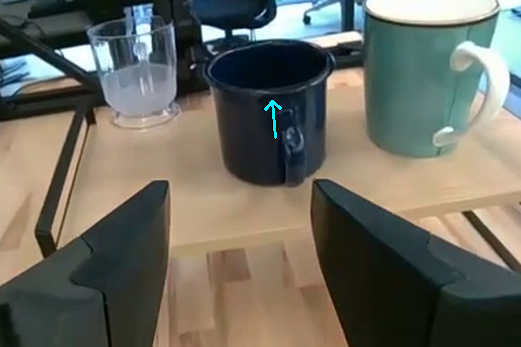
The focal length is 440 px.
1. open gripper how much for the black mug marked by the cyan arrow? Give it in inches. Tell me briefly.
The breadth of the black mug marked by the cyan arrow is about 3.3 inches.
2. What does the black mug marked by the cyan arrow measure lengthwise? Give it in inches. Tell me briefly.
The length of the black mug marked by the cyan arrow is about 5.0 inches.
